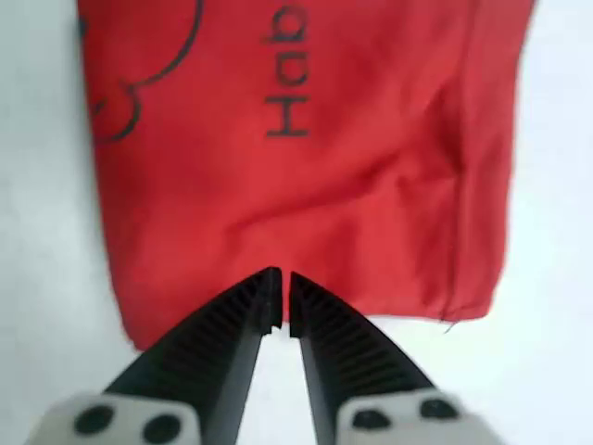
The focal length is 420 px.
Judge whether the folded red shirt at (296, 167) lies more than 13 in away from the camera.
No
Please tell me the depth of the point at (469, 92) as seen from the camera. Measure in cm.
~15.8 cm
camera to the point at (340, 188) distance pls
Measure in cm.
~16.4 cm
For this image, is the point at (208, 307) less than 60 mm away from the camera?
No
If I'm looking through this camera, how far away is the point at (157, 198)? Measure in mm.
~156 mm
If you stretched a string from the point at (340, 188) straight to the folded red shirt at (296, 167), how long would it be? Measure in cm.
~1.9 cm
